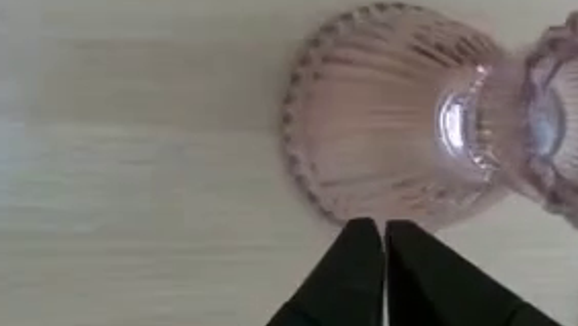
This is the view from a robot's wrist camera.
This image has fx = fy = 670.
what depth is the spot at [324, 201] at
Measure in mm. 191 mm
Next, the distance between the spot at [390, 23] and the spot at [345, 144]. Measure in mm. 38 mm
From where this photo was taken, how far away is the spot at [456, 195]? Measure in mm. 198 mm
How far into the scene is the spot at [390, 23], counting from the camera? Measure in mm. 193 mm
